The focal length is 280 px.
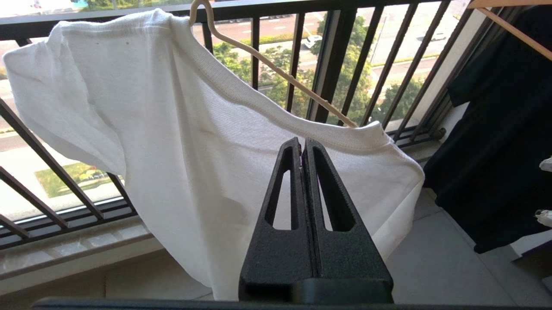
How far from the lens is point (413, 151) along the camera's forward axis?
4.776ft

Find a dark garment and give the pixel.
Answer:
(509, 128)
